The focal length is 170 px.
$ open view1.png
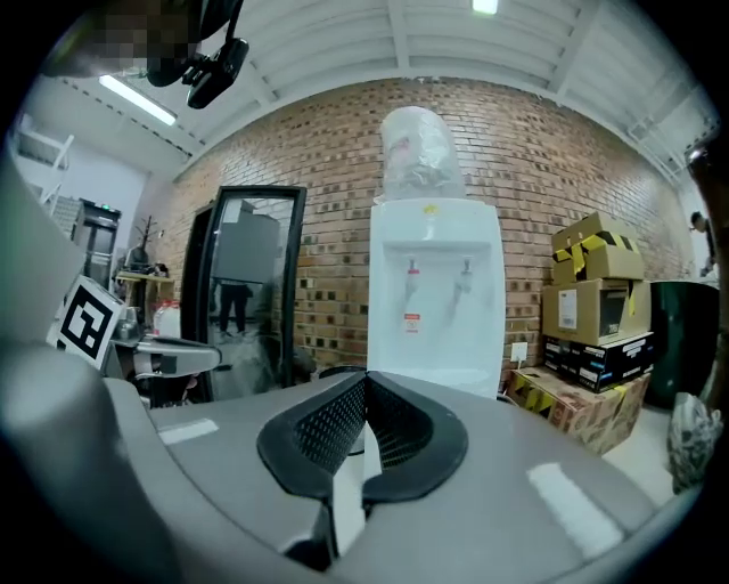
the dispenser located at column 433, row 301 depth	36.6 centimeters.
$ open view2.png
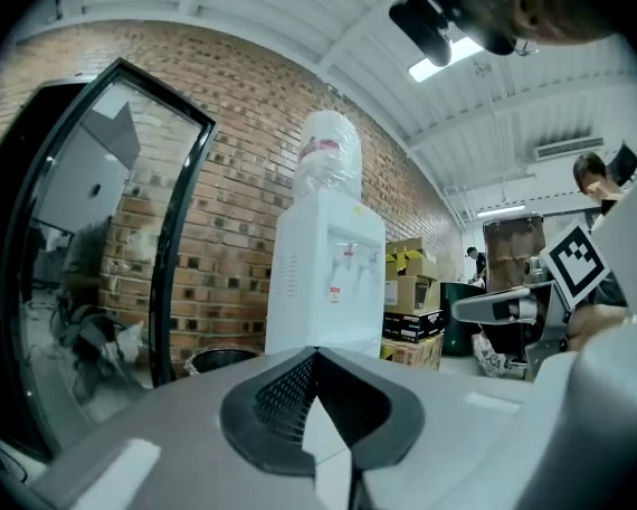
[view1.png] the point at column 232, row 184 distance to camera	115.8 centimeters.
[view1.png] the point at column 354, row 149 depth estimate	88.9 centimeters.
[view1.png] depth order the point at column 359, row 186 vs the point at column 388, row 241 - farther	The point at column 359, row 186.
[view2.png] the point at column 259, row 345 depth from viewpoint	65.8 centimeters.
